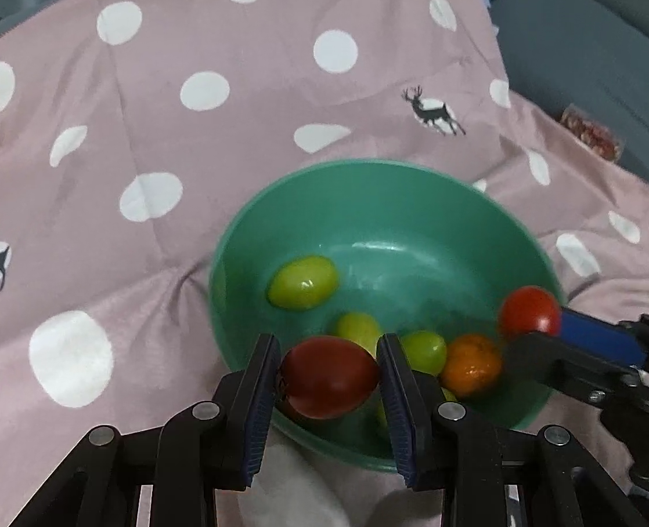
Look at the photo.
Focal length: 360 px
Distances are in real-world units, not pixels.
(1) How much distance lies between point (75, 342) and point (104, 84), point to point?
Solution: Approximately 36.8 cm.
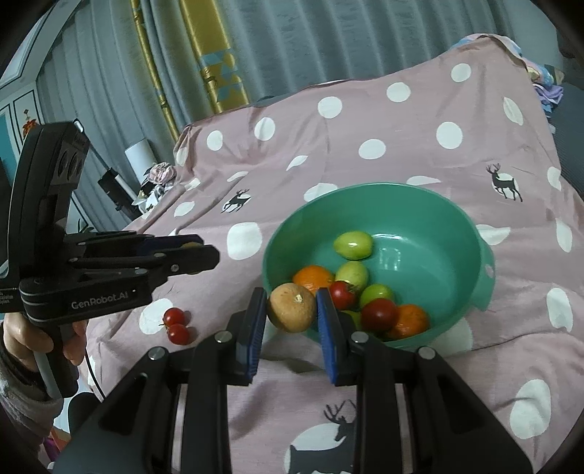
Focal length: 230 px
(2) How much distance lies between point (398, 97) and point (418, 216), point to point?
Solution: Approximately 42.2 cm.
